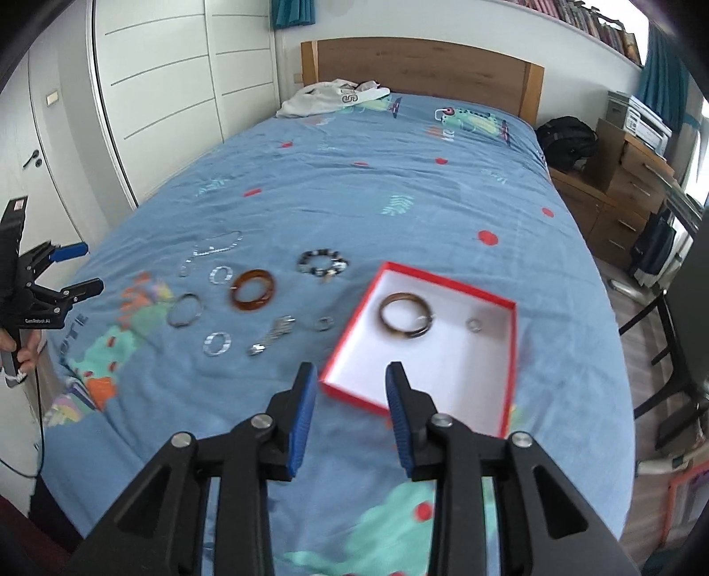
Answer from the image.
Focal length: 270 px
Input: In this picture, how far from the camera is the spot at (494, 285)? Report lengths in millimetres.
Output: 399 millimetres
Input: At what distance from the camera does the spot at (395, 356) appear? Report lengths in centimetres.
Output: 33 centimetres
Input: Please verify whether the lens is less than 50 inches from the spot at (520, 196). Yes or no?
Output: yes
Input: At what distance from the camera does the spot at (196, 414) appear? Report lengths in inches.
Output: 11 inches
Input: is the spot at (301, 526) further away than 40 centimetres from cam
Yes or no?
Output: no
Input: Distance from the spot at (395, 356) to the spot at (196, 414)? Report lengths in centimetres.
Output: 27 centimetres
